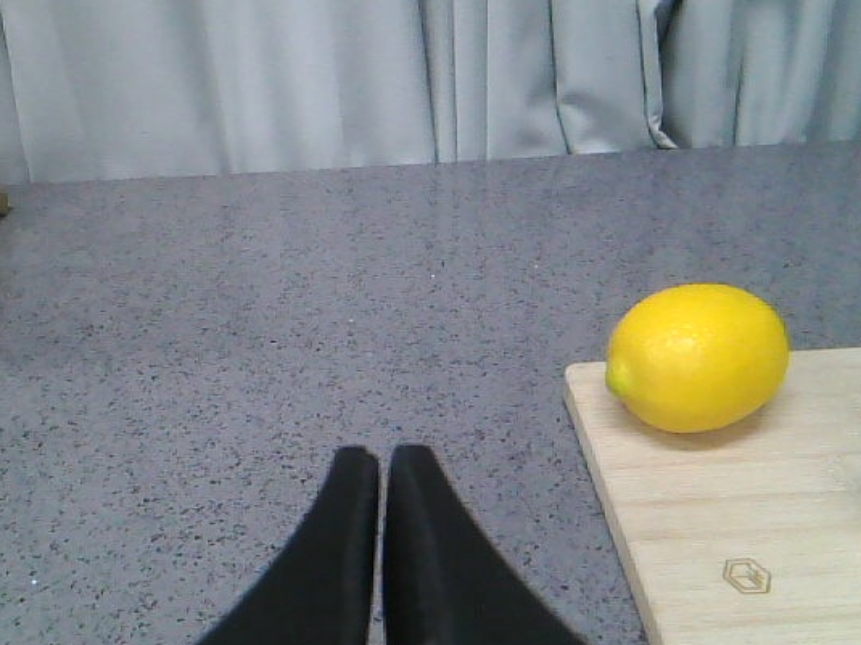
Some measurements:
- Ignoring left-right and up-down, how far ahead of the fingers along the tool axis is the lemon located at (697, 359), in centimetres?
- roughly 20.7 cm
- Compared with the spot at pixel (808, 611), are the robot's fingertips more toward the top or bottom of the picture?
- top
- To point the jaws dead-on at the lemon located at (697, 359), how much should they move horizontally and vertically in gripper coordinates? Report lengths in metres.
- 0.137 m to the right, then 0.081 m down
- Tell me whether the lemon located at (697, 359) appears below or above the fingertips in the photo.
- above
